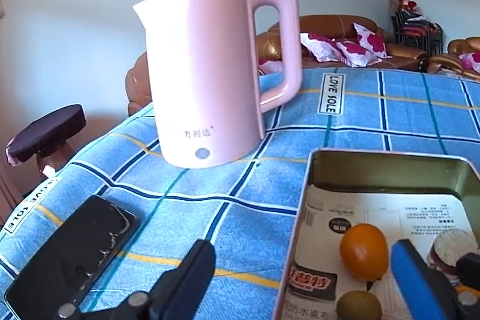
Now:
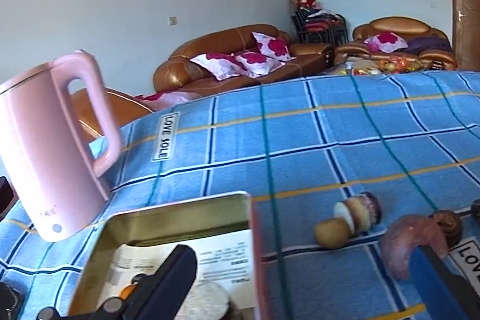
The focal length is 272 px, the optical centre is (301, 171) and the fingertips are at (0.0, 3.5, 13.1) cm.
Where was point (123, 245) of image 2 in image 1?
[312, 186]
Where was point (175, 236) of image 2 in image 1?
[374, 188]
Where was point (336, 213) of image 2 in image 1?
out of view
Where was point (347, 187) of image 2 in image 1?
out of view
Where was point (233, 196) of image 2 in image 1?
[452, 160]
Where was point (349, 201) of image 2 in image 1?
out of view
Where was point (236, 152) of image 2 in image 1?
[409, 126]
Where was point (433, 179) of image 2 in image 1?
out of view
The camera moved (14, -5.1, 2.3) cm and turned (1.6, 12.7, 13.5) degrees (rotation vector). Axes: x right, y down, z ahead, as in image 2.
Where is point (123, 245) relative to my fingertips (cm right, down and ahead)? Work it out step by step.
In image 1: (312, 186)
Lens distortion: too large to triangulate
Depth: about 22.7 cm
Right of the camera: about -18.1 cm
Down from the camera: about 7.6 cm
Offset = (right, down, depth) - fingertips = (-18.1, 7.6, 22.7) - (0.0, 3.5, 13.1) = (-18.1, 4.1, 9.6) cm
Would closing now pinch that exact spot? no
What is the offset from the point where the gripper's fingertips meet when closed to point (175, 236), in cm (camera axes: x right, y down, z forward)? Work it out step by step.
In image 1: (374, 188)
Lens distortion: too large to triangulate
Depth: about 24.1 cm
Right of the camera: about -12.4 cm
Down from the camera: about 6.4 cm
Offset = (right, down, depth) - fingertips = (-12.4, 6.4, 24.1) - (0.0, 3.5, 13.1) = (-12.4, 2.9, 11.0) cm
Would closing now pinch that exact spot? no
